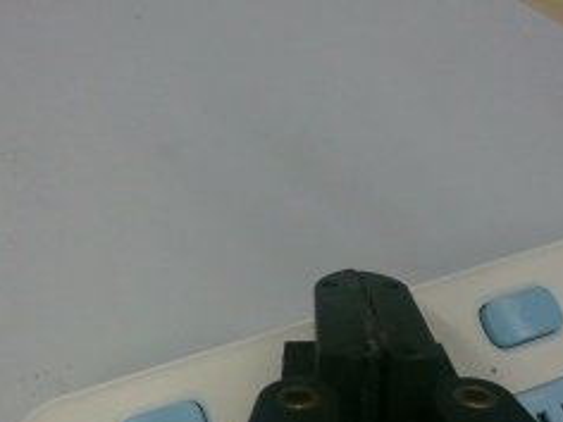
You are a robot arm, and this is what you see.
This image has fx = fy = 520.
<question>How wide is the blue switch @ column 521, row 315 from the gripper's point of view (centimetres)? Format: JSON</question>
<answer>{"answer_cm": 1.1}</answer>
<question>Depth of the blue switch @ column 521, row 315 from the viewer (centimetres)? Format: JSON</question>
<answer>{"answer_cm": 11.8}</answer>
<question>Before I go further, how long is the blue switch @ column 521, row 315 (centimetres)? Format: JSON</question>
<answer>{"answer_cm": 1.8}</answer>
